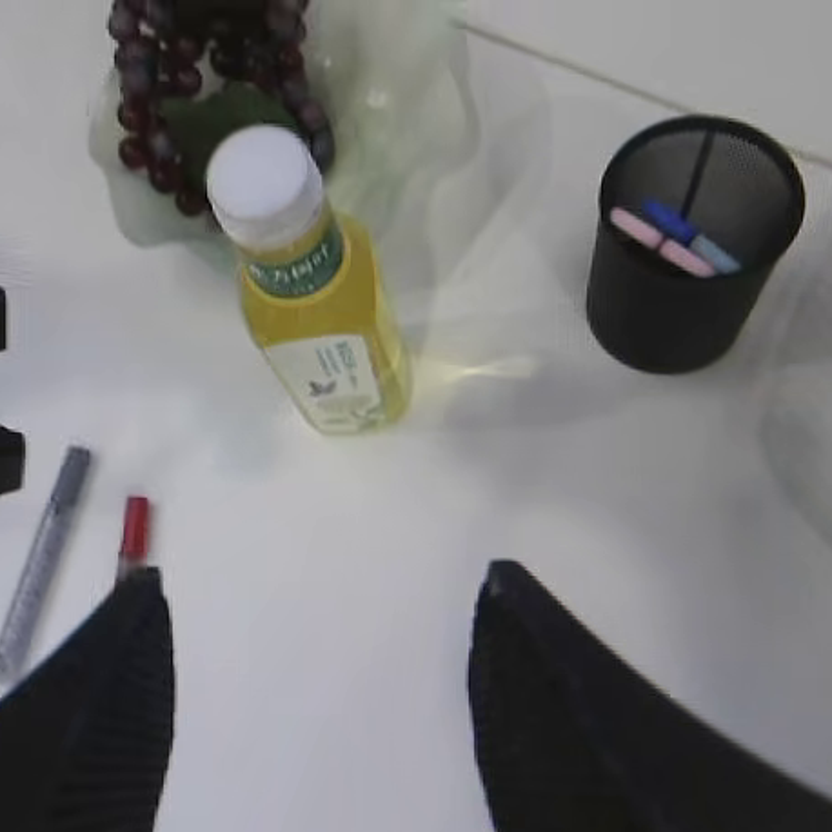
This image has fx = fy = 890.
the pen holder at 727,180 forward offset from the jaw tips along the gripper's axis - 322 millimeters
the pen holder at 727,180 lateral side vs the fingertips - right
